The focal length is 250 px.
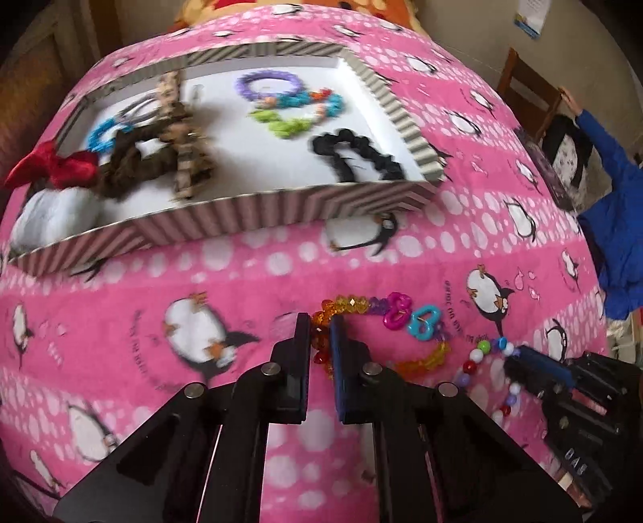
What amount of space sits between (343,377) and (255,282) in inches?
2.95

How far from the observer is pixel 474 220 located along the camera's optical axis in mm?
175

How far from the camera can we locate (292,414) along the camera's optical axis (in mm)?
64

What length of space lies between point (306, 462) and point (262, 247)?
0.123m

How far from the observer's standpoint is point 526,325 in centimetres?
14.5

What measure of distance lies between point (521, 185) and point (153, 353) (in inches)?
15.26

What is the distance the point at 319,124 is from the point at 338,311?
152mm

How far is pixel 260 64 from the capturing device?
21.1 centimetres

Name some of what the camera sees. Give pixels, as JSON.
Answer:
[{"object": "faceted orange bracelet", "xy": [418, 364]}]

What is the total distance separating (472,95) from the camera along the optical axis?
26.8 cm

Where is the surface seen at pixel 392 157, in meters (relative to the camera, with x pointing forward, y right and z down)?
(0.166, 0.055, -0.078)

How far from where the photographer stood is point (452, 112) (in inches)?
9.63

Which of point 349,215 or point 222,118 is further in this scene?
point 222,118

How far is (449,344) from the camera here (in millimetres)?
133

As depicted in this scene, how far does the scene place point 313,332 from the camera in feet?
0.414

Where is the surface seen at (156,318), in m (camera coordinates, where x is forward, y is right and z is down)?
(0.115, -0.091, 0.031)

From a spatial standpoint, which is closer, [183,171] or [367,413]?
[367,413]

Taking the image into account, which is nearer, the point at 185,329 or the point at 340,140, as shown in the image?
the point at 185,329
